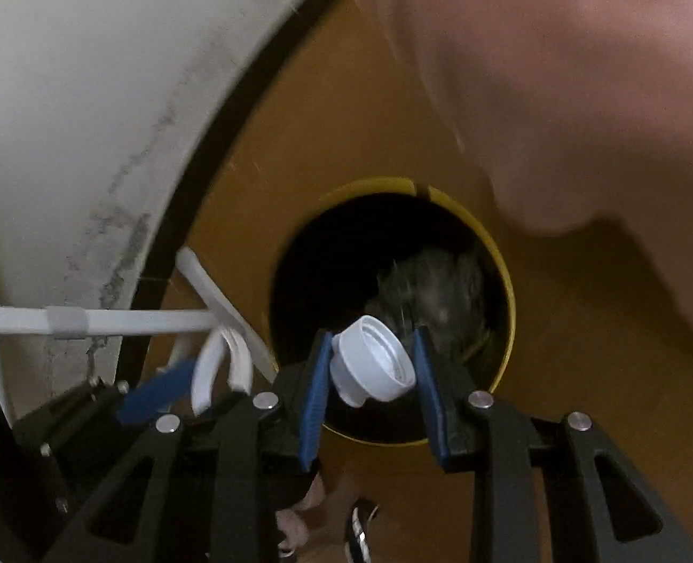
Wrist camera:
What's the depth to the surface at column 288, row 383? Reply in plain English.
The estimated depth of the surface at column 288, row 383 from the camera is 0.096 m.
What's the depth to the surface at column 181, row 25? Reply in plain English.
The estimated depth of the surface at column 181, row 25 from the camera is 0.466 m.
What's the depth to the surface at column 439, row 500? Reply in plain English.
The estimated depth of the surface at column 439, row 500 from the camera is 0.436 m.
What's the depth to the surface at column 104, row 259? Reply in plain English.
The estimated depth of the surface at column 104, row 259 from the camera is 0.691 m.
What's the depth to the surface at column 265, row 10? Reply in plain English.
The estimated depth of the surface at column 265, row 10 from the camera is 0.575 m.
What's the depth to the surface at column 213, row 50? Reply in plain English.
The estimated depth of the surface at column 213, row 50 from the camera is 0.571 m.
